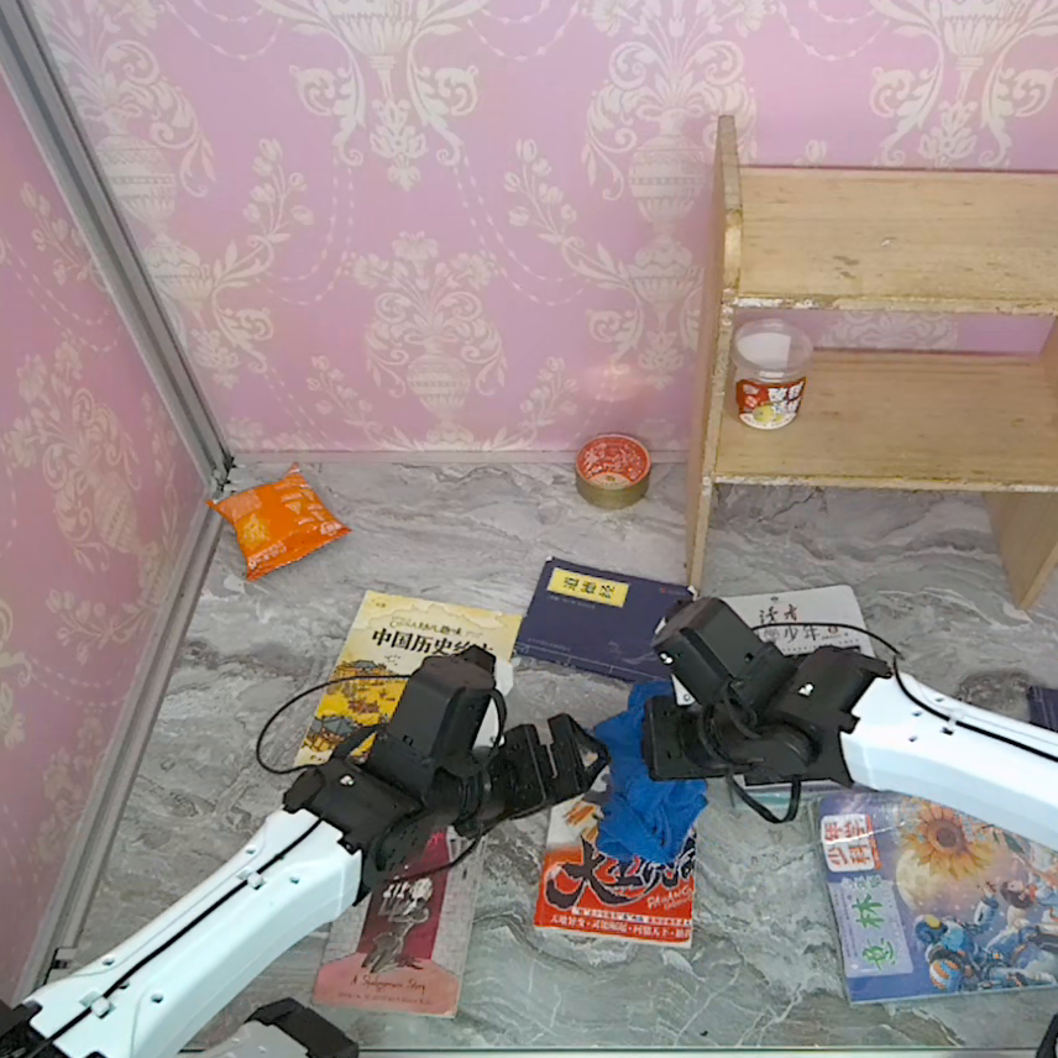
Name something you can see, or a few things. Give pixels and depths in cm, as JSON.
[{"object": "orange snack bag", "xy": [278, 525], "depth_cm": 111.2}, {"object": "white red cup", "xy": [773, 359], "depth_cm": 94.5}]
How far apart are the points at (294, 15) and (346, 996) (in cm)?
89.1
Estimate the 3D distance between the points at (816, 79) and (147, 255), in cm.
75.2
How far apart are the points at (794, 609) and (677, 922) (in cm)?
39.0
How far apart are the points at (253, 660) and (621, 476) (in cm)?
48.8
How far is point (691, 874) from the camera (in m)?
0.857
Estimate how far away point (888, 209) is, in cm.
84.7
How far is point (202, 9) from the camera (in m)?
0.850
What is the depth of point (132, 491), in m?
1.080
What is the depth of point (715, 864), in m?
0.882
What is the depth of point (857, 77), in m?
0.889
